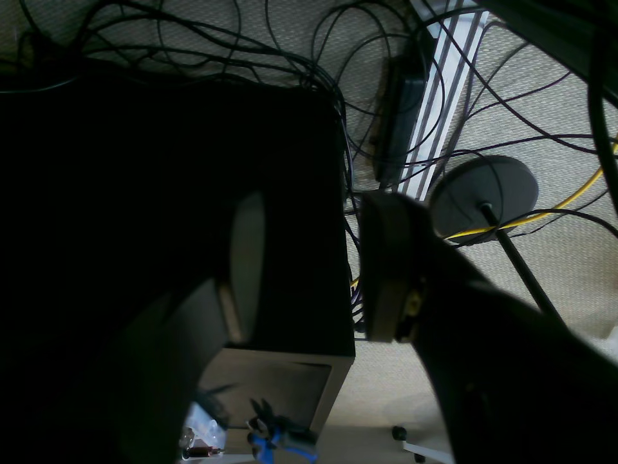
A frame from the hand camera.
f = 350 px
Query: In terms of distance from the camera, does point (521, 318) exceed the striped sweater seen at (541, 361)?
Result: The camera can't see the striped sweater from here.
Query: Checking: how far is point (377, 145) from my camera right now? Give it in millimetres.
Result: That's 627 millimetres.
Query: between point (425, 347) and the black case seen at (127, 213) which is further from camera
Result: The black case seen at (127, 213) is more distant.
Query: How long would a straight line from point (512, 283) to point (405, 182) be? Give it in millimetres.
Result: Roughly 506 millimetres.
